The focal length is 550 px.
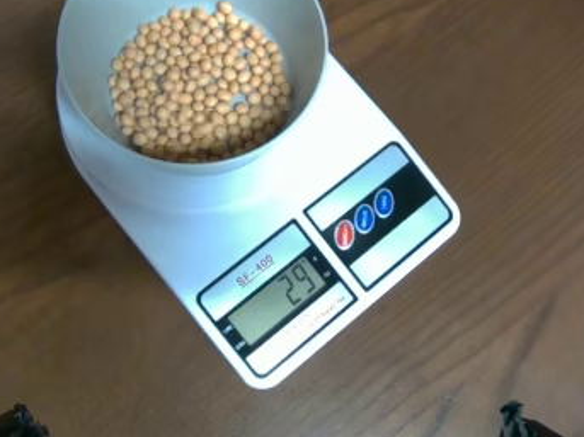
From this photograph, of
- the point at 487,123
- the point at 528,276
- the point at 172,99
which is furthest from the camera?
the point at 487,123

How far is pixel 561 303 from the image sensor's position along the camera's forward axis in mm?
321

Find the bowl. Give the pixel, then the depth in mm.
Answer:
(298,16), 271 mm

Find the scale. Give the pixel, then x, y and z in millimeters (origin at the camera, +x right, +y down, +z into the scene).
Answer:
(411, 150), at (67, -38, 316)

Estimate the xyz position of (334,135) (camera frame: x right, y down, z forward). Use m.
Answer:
(0.023, -0.046, 0.311)

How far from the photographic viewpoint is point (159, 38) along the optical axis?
29.0 cm

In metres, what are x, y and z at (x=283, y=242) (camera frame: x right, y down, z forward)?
(-0.005, 0.013, 0.294)

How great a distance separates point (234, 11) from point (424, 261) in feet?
0.566

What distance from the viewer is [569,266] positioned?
0.328 metres

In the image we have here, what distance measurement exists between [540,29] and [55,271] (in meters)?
0.335

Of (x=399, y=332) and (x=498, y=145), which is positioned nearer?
(x=399, y=332)

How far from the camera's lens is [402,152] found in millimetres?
315

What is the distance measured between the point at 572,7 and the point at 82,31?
0.309 m

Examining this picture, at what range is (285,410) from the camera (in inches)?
11.46

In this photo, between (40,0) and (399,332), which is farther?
(40,0)

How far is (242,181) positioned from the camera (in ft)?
0.911

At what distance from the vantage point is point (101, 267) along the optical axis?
0.990 feet

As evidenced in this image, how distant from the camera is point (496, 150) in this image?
343 mm

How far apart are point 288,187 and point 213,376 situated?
4.30 inches
